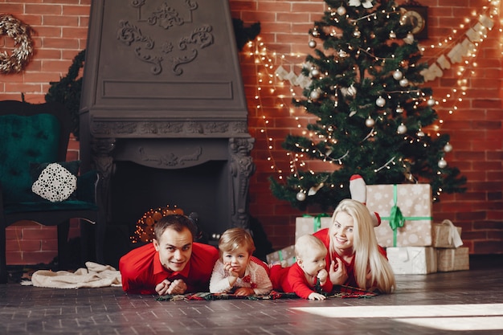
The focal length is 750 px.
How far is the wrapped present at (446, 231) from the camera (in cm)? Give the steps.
Edge pixels: (432, 233), (461, 233)
Physical size ≈ 20.8 cm
Apparent size = 461 - 432 = 29 px
Distance = focal length * physical size / apparent size = 750 * 20.8 / 29 = 537.9 cm
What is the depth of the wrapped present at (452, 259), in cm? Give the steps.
Edge pixels: (437, 259), (469, 259)
Physical size ≈ 23.7 cm
Apparent size = 469 - 437 = 32 px
Distance = focal length * physical size / apparent size = 750 * 23.7 / 32 = 555.5 cm
